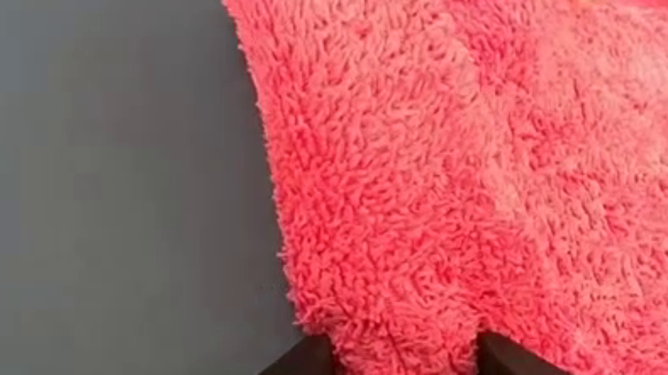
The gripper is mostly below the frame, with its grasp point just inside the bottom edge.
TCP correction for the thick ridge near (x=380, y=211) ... left by 0.4 cm / up by 3.0 cm
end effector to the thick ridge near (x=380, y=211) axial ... 0.6 cm
